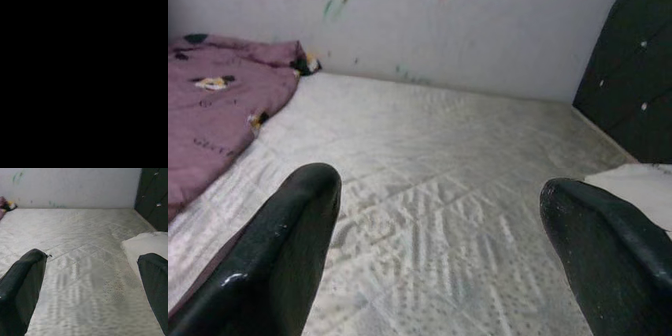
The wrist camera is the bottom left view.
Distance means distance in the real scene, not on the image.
Can you estimate how far point [9, 203] is from point [132, 299]? Round it. Reply in plain English.
Approximately 137 centimetres.
If I'm looking through this camera, how far away is point [131, 247]? Round it. Reply in plain English.
Point [131, 247] sits about 74 centimetres away.
Of the two, point [132, 299] and point [73, 231], which one is farther back? Reply in plain English.
My answer is point [73, 231].
What's the z-distance of point [141, 216] from the camera? Round it. Reply in plain English.
125 centimetres or so.
Next, the distance between point [131, 247] and point [34, 229]. Round it. Reply in plain English.
Estimated: 70 centimetres.
